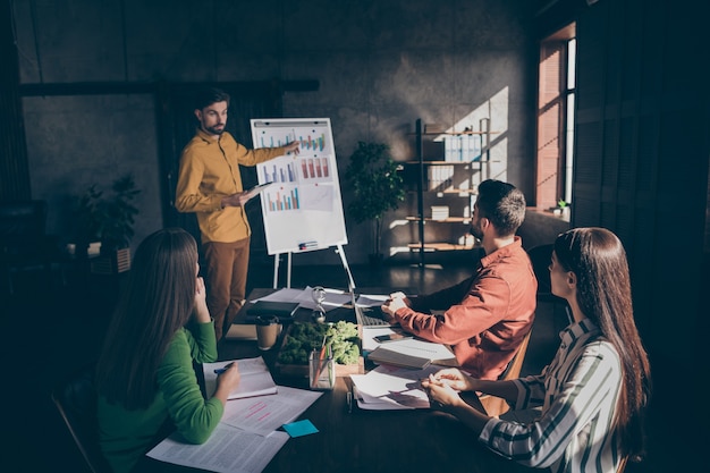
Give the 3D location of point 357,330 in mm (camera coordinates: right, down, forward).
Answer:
(11, 372, 2186)

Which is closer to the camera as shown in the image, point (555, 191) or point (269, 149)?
point (269, 149)

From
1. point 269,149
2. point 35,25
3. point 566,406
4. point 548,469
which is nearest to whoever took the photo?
point 566,406

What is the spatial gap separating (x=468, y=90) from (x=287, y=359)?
239 inches

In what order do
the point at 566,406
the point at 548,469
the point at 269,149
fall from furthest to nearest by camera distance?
the point at 269,149, the point at 548,469, the point at 566,406

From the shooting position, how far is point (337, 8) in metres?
7.06

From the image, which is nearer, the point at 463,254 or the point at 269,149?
the point at 269,149

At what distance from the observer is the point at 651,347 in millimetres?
3727

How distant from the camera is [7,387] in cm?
364

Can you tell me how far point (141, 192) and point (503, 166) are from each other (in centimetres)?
477

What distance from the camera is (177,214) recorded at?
7.27 m

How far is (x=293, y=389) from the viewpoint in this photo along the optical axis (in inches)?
67.4

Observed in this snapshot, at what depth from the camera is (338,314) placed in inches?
96.8

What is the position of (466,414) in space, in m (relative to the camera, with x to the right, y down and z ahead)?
(0.29, 0.47, 1.45)

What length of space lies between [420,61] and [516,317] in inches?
221

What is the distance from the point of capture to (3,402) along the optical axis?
3.42 m

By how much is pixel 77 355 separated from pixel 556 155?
5.83 metres

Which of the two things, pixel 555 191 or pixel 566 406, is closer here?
pixel 566 406

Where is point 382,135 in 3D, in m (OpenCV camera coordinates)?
(0.36, -1.32, 7.25)

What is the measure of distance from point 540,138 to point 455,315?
5.66 metres

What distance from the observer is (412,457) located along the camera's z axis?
1345mm

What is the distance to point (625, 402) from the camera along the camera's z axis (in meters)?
1.36

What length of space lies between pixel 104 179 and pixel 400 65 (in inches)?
163
